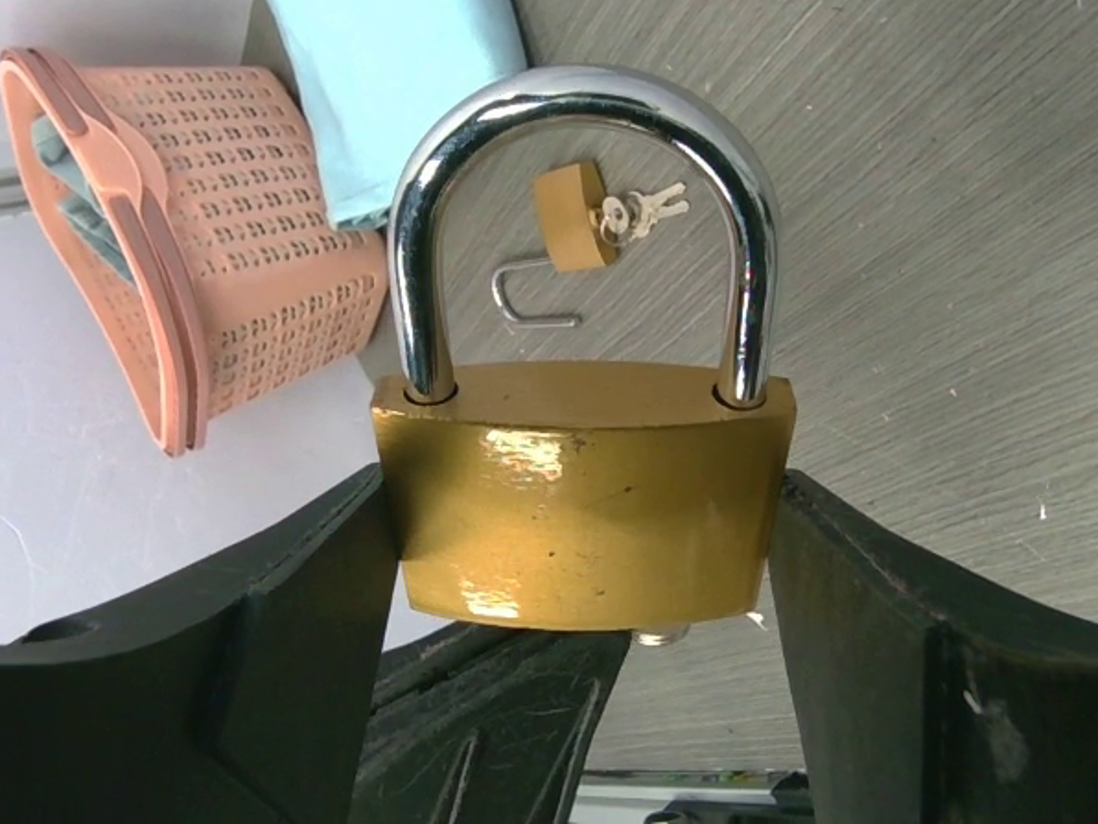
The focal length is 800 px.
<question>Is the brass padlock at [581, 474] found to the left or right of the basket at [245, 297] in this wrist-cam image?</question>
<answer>Right</answer>
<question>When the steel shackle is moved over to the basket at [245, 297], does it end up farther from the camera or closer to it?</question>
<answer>Farther</answer>
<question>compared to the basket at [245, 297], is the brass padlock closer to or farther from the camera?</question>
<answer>Closer</answer>
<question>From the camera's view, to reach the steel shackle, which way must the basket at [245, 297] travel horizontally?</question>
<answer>Right</answer>
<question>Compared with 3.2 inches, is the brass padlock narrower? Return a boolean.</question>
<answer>True</answer>
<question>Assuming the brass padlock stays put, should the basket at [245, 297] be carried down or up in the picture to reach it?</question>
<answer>Down</answer>
